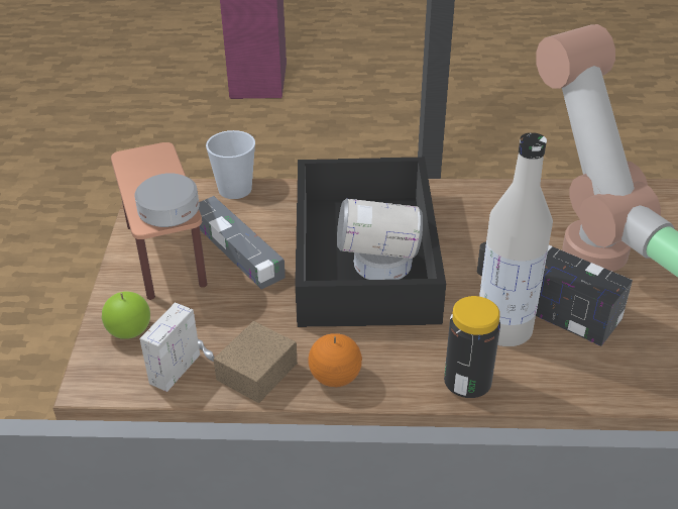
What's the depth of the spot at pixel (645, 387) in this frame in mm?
approximately 1156 millimetres
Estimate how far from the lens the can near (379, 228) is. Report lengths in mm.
approximately 1236 millimetres
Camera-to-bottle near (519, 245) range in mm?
approximately 1100 millimetres
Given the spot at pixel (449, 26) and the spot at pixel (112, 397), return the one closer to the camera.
the spot at pixel (112, 397)
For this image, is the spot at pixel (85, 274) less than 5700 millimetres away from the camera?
yep
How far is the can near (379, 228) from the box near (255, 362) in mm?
approximately 257 millimetres
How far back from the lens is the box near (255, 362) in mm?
approximately 1134 millimetres
